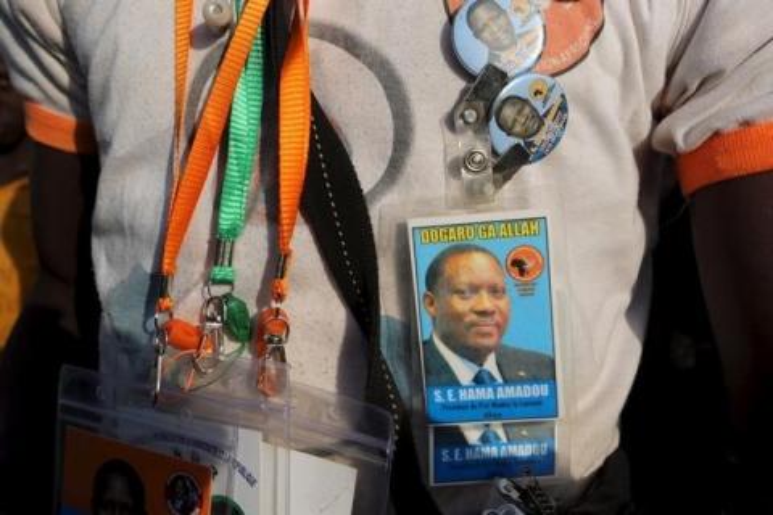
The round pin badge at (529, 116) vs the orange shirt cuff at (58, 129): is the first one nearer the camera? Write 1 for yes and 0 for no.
1
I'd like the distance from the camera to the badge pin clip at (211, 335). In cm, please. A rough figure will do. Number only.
65
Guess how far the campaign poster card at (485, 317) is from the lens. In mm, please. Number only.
644
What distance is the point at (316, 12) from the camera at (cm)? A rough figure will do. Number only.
66
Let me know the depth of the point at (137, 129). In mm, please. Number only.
685
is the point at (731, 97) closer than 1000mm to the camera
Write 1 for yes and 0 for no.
1
